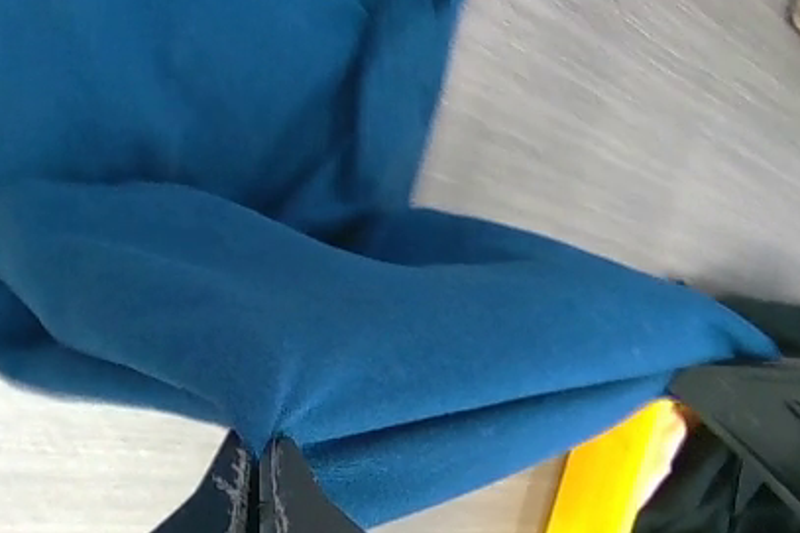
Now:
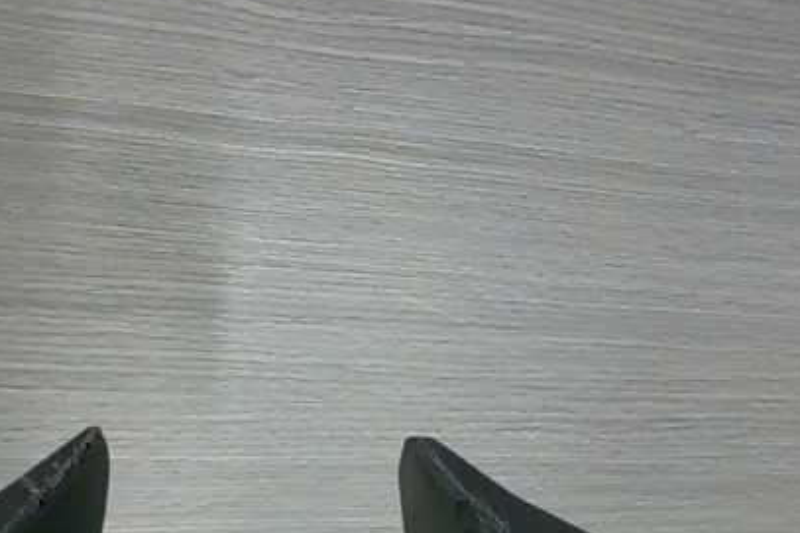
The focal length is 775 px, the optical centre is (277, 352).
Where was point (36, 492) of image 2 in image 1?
on the gripper
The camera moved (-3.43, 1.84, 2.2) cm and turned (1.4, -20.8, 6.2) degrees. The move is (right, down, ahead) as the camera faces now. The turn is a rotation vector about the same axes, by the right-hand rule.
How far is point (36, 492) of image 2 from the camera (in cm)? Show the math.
In image 1: it moves with the camera, so can't triangulate
Depth by eye ≈ 10.8 cm
